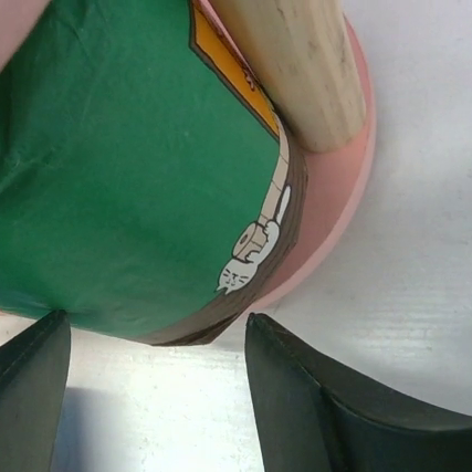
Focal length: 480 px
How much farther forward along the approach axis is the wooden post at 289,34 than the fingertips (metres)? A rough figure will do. 0.04 metres
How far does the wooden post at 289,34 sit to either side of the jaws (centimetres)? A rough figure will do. right by 3 centimetres
